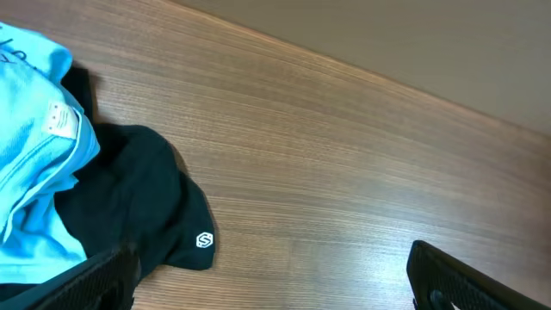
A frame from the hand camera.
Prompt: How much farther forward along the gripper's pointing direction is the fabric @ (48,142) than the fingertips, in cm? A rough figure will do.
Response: 14

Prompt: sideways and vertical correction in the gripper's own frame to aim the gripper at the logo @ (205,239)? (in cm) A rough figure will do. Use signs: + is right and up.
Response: (-8, -15)

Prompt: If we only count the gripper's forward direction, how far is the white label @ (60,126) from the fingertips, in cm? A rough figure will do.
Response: 14

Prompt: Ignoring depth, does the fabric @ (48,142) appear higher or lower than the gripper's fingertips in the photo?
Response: higher

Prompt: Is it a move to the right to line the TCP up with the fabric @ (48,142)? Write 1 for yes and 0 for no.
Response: 0

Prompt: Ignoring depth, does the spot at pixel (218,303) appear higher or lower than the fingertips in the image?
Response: lower

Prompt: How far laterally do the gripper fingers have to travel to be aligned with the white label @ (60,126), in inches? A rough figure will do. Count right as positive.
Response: -7

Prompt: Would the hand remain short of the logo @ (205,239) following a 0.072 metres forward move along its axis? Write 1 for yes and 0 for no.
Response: 1

